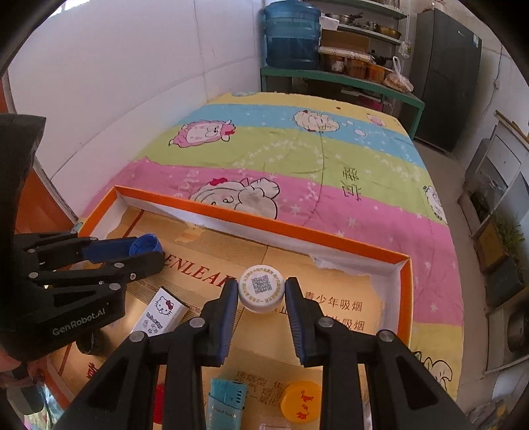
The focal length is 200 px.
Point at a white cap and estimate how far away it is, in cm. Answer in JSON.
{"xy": [262, 288], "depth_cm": 12.0}
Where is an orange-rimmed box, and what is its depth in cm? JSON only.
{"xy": [258, 228], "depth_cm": 15.9}
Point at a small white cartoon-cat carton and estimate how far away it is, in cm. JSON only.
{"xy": [161, 313], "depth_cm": 12.0}
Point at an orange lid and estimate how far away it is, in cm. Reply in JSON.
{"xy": [303, 400], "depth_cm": 8.8}
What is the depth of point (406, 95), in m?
0.603
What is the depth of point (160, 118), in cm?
33.1
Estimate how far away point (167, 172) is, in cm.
24.7
